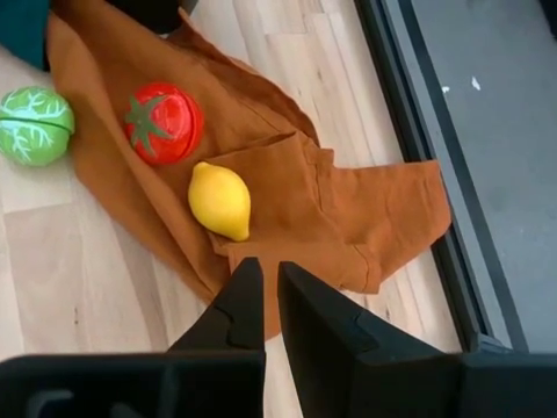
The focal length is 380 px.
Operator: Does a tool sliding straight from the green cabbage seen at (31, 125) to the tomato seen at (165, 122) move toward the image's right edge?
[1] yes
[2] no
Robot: 1
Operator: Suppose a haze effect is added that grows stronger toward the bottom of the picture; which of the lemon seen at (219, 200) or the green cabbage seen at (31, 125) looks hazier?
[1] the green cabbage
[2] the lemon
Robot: 2
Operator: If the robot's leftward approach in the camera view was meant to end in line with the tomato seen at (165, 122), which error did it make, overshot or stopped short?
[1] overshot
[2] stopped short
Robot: 2
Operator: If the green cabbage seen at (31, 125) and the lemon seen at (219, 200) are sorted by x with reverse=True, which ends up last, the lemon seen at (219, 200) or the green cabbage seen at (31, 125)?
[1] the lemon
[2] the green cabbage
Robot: 2
